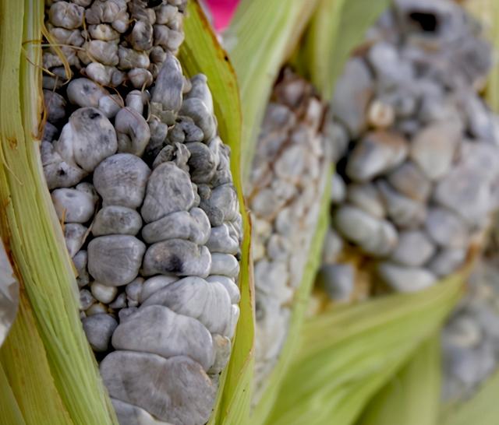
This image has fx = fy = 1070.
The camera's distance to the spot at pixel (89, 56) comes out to 0.32m.
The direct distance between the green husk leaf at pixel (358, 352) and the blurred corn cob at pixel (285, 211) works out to 0.09m.
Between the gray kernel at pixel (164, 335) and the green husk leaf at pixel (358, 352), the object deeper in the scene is the green husk leaf.
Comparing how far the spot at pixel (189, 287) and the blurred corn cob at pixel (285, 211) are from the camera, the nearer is the spot at pixel (189, 287).
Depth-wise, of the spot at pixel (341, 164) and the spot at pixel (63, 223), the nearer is the spot at pixel (63, 223).
